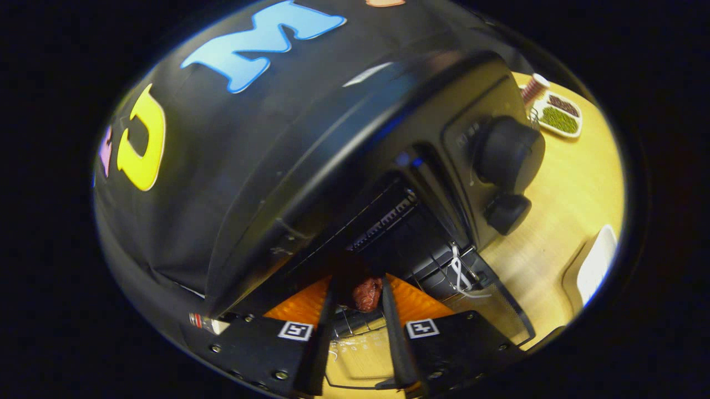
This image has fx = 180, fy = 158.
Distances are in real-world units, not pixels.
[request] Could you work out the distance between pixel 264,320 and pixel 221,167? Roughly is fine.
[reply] 392 mm
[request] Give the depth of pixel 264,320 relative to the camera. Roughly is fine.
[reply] 60 mm
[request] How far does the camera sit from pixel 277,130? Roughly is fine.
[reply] 309 mm
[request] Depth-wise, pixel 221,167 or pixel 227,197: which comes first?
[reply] pixel 221,167
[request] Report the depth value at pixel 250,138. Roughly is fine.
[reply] 298 mm
